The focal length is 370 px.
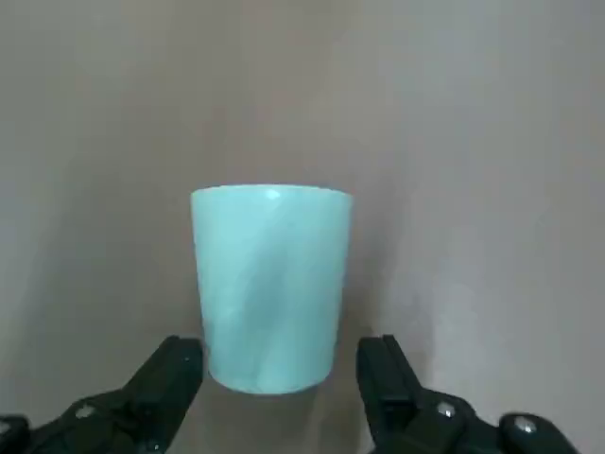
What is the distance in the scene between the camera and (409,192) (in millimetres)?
208

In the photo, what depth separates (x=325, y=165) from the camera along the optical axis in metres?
0.217

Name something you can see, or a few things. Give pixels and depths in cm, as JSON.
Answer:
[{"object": "green cup", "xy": [272, 284], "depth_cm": 14.1}]

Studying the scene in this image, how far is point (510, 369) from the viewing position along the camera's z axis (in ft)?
0.607

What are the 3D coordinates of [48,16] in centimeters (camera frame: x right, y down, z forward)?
(-18.4, -15.4, 26.1)

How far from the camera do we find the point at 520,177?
0.203 meters

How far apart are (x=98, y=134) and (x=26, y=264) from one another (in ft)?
0.306

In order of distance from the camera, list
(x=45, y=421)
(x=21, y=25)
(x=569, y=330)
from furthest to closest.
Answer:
1. (x=21, y=25)
2. (x=45, y=421)
3. (x=569, y=330)

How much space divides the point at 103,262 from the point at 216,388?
0.102 metres

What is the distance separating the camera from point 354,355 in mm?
195

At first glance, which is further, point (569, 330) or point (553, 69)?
point (553, 69)

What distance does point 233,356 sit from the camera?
0.466ft

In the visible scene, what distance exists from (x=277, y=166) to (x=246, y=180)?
20 mm

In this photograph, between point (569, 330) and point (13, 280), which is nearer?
point (569, 330)

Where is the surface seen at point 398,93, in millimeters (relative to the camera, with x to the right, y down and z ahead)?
(56, -83, 220)

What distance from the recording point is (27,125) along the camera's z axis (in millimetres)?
246

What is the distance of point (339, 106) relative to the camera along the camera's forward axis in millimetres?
223

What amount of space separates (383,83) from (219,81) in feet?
0.341
